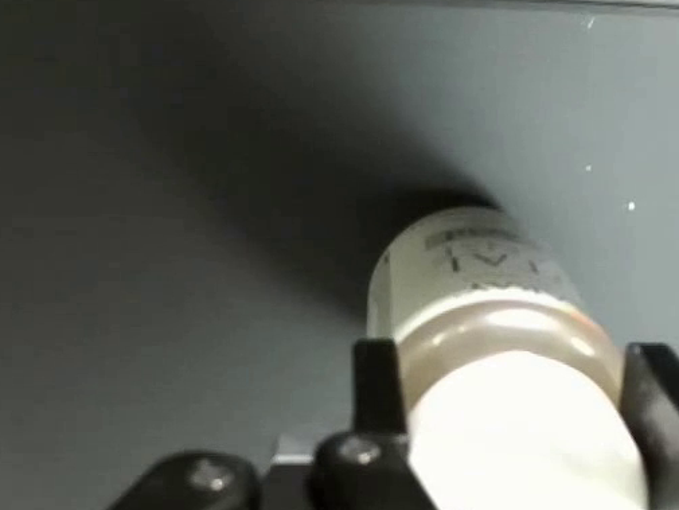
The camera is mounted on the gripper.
distance from camera to the bottle at (475,259): 211 millimetres
the point at (71,363) depth estimate: 287 millimetres
depth reading for the point at (486,345): 166 millimetres
distance camera to the point at (24,342): 285 millimetres
the point at (572,396) observed depth: 155 millimetres
